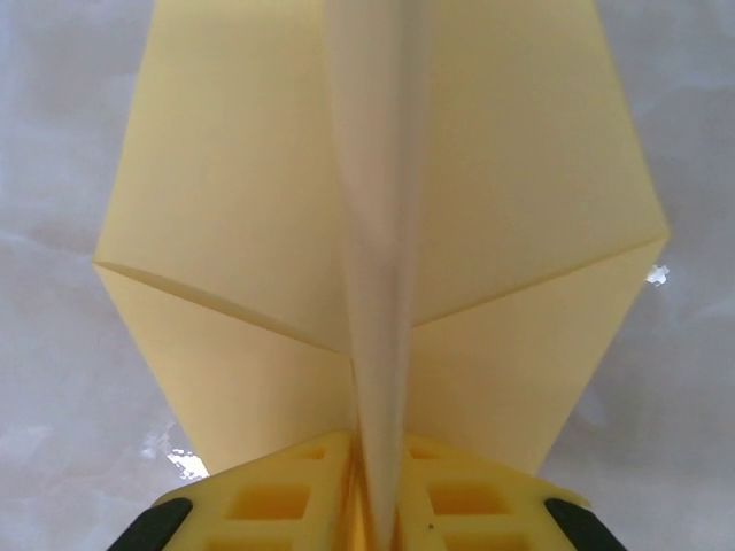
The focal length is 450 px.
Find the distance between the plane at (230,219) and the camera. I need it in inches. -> 3.3
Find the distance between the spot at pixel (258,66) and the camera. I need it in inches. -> 3.2
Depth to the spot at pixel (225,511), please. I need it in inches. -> 2.4
